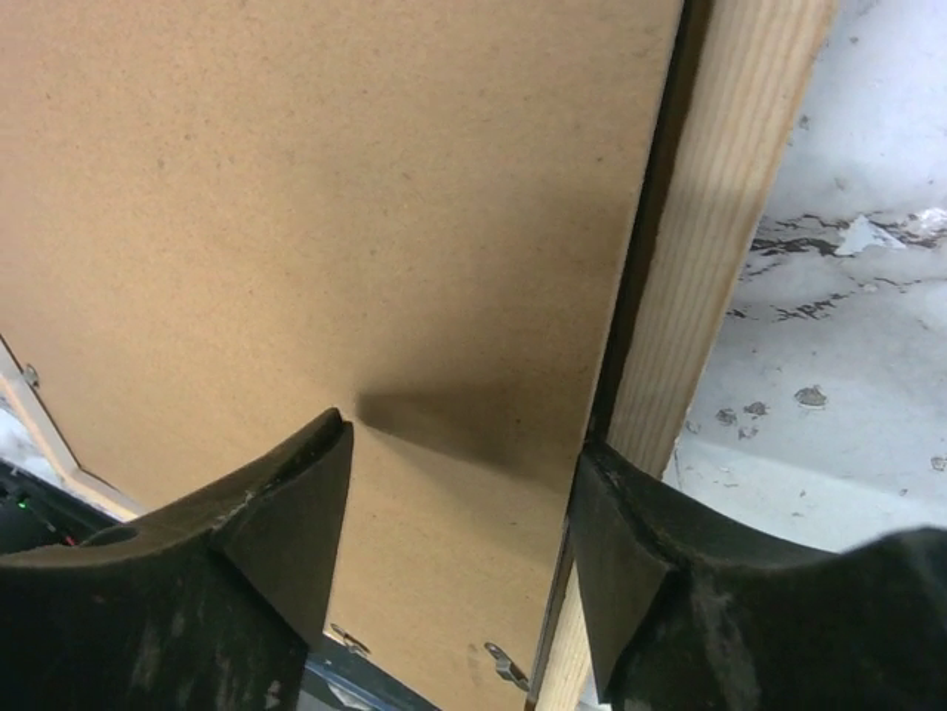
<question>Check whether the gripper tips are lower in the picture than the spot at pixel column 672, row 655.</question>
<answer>no</answer>
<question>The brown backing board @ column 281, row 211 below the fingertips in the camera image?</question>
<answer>no</answer>
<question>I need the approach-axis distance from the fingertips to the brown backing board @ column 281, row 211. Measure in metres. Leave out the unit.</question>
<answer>0.038</answer>
